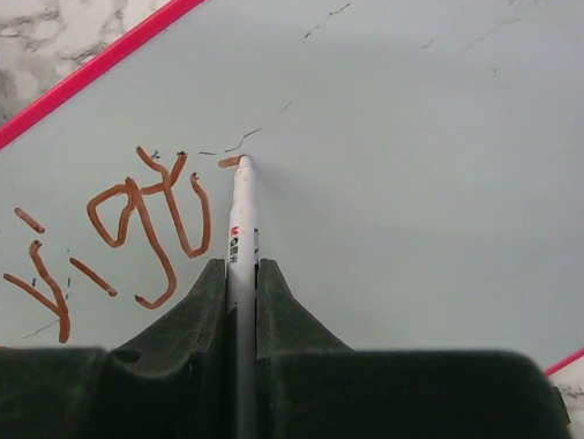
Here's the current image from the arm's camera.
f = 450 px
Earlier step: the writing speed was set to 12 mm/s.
Which is more close to camera, point column 515, row 143 or point column 107, row 28? Format: JSON
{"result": "point column 515, row 143"}
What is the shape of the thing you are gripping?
It is long, thin and roughly cylindrical, narrowing to a rounded tip.
Estimate the extra distance from the camera to point column 55, row 66 compared with the marker at pixel column 241, row 209. (Unit: inches) Format: JSON
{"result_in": 13.0}
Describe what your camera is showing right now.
A dark gripper holds a white pen against a pale board with a bright pinkish-red edge, on which brown strokes have been drawn, lying on a marbled surface.
When you look at this picture and think about how far things are from the camera, which would you say is nearer, point column 302, row 148 or point column 141, row 400? Format: JSON
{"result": "point column 141, row 400"}
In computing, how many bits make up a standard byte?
Eight bits
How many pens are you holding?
You are holding one pen.
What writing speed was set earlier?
12 mm/s
